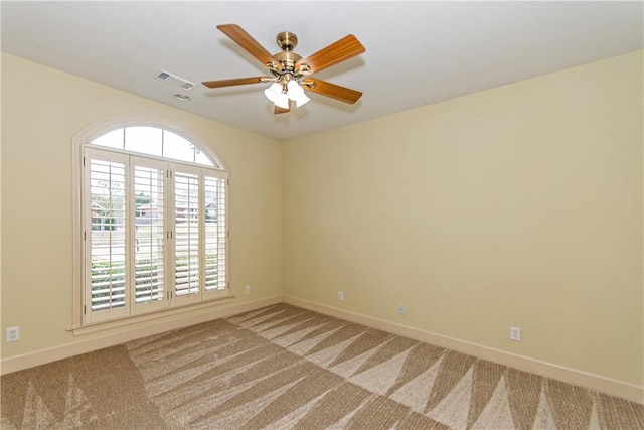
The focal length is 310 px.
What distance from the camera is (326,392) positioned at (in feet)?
8.15

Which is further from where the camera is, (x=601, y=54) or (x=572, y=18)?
(x=601, y=54)

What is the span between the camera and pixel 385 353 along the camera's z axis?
126 inches

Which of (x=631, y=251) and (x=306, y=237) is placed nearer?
(x=631, y=251)

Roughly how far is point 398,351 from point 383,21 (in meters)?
3.02

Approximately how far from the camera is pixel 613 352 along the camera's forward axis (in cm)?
251

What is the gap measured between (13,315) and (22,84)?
2033 millimetres

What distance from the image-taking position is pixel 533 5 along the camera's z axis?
6.50 feet

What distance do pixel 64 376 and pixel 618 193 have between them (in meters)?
4.85

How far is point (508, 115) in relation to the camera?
3.00 meters

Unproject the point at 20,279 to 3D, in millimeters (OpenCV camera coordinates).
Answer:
(-2665, 569, 2732)

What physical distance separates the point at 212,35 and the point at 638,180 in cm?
348

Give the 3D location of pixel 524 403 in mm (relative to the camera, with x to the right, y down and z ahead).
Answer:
(1538, 1427, 2344)

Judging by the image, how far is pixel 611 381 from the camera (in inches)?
98.1

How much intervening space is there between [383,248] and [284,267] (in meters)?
1.93

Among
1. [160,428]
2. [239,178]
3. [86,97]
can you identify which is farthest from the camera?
[239,178]

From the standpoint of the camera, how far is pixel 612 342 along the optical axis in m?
2.51

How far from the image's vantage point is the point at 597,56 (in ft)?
8.27

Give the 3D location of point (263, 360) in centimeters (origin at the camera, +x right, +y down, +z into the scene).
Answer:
(-58, 142, 304)

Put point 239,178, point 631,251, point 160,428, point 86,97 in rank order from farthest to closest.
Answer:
point 239,178 > point 86,97 > point 631,251 > point 160,428

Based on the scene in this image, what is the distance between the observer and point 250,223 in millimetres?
4695

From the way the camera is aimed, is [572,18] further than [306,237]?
No

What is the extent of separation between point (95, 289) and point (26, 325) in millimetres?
554
